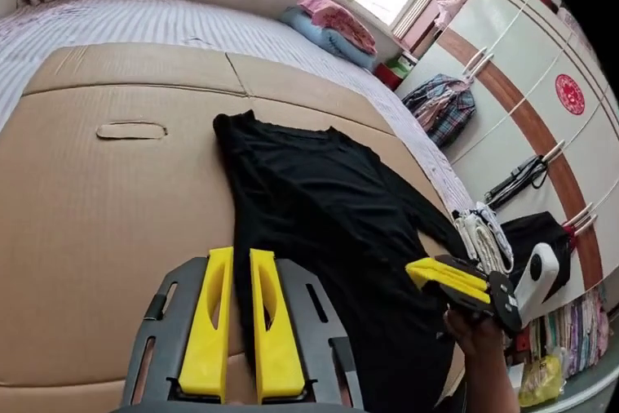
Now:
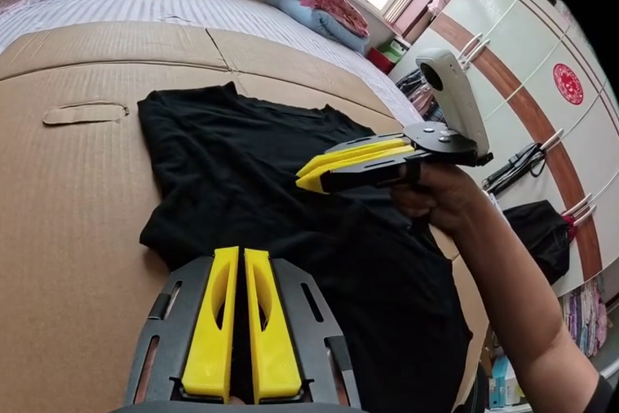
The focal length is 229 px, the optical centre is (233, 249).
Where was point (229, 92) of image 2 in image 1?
[248, 119]
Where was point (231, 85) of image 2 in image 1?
[250, 112]
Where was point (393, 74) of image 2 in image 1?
[400, 90]
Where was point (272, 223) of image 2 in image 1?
[281, 225]
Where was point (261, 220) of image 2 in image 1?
[272, 223]
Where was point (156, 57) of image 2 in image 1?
[185, 82]
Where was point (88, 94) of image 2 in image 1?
[132, 113]
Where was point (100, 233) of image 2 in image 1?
[153, 226]
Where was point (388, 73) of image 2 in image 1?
[395, 89]
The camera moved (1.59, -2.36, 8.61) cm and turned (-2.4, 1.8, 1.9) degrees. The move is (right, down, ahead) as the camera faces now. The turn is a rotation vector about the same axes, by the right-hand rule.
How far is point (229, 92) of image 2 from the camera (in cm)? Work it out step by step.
Same point in image 1: (248, 119)
Lens distortion: too large to triangulate
Depth ≈ 36.2 cm
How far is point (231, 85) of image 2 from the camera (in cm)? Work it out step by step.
Same point in image 1: (250, 112)
Lens distortion: too large to triangulate
Depth ≈ 36.3 cm
